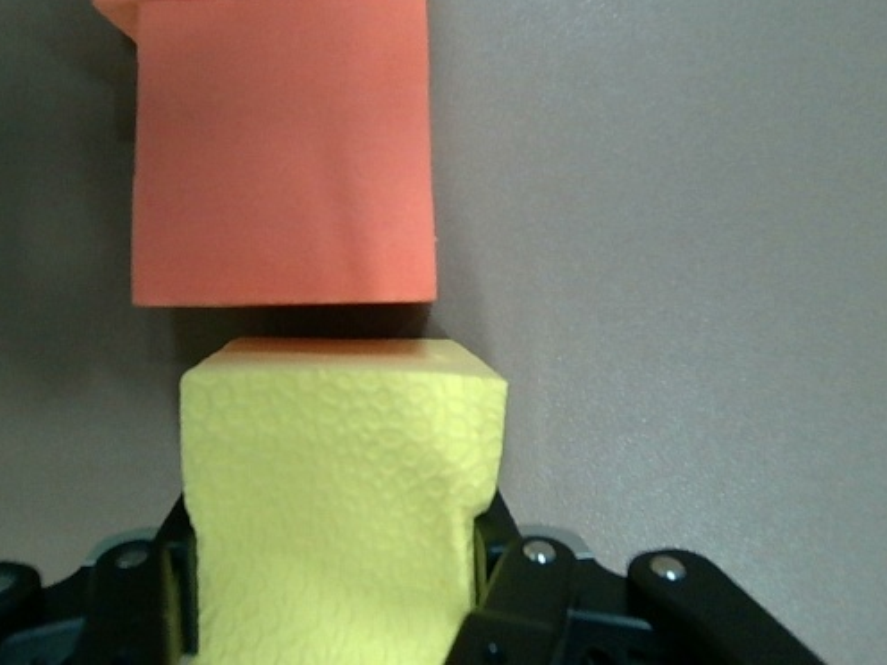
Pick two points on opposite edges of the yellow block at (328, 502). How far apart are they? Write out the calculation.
Real size ≈ 5.5 cm
Edges: (186, 502), (489, 502)
Size in the image = 489 − 186 = 303 px
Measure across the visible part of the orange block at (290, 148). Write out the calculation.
Real size ≈ 5.7 cm
Edges: (137, 152), (428, 145)
Size in the image = √((428 − 137)² + (152 − 145)²) = 291 px
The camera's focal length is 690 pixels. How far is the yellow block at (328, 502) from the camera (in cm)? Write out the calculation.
Depth = focal length × real size ÷ size in the image = 690 × 5.5 ÷ 303 = 12.5 cm
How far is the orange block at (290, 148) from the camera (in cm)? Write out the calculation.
Depth = focal length × real size ÷ size in the image = 690 × 5.7 ÷ 291 = 13.5 cm
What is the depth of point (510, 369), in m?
0.185
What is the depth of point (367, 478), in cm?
12.3
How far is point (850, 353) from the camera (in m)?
0.180
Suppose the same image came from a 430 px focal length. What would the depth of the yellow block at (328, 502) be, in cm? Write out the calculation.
Depth = focal length × real size ÷ size in the image = 430 × 5.5 ÷ 303 = 7.8 cm
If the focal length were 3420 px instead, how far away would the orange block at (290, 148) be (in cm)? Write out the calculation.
Depth = focal length × real size ÷ size in the image = 3420 × 5.7 ÷ 291 = 67.0 cm
